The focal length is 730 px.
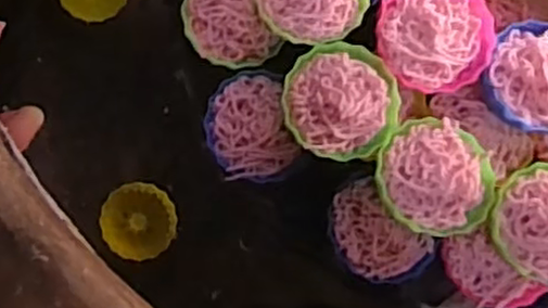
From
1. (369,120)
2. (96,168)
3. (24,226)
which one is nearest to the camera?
(24,226)

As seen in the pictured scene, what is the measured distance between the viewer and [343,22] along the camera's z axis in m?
0.397

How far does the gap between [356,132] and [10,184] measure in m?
0.237

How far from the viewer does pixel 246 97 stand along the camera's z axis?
0.397 meters

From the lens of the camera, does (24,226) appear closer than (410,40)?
Yes

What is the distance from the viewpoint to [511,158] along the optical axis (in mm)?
432

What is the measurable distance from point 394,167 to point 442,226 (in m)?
0.038

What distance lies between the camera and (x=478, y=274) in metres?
0.417

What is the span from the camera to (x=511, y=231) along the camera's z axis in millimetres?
395

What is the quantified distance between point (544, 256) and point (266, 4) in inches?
7.50

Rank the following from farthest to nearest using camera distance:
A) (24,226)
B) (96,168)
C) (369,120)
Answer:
(96,168) → (369,120) → (24,226)

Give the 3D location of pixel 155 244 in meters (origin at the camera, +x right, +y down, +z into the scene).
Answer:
(-0.096, 0.074, 0.584)

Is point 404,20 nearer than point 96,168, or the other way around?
point 404,20

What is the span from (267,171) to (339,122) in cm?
4.8

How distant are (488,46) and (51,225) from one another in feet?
0.966

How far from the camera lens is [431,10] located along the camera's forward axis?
0.402 meters

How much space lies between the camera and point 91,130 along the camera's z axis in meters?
0.604

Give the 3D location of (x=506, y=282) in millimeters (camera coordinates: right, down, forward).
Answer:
(122, 69, 417)

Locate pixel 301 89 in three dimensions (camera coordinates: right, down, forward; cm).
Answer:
(1.3, -3.3, 38.1)

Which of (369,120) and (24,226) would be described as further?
(369,120)

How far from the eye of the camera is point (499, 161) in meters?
0.429

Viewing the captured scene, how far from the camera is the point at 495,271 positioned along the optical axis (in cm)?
41.7

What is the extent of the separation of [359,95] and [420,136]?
38 mm
